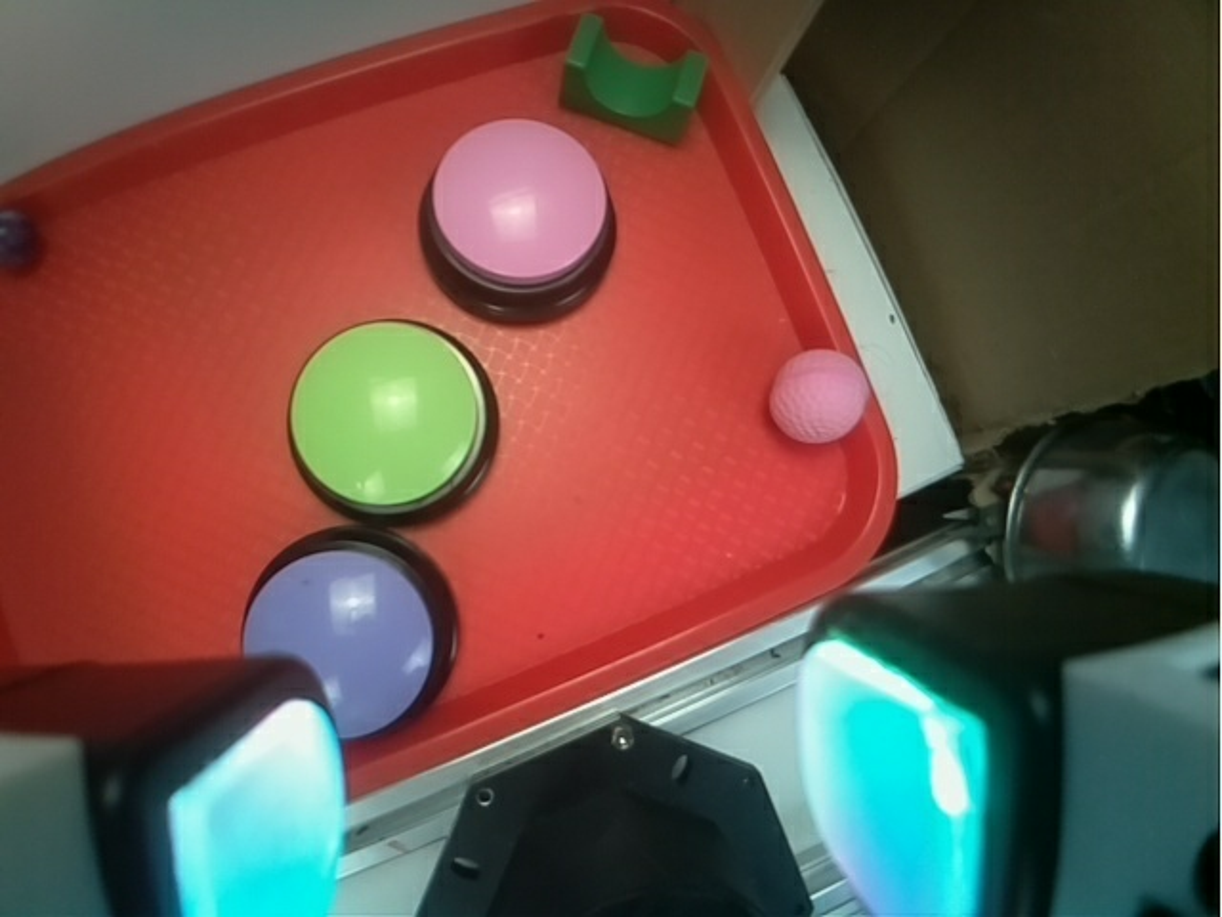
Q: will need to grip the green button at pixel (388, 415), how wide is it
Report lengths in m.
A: 0.075 meters.
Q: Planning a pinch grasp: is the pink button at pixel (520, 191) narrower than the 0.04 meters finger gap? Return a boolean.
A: False
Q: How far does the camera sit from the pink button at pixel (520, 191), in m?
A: 0.253 meters.
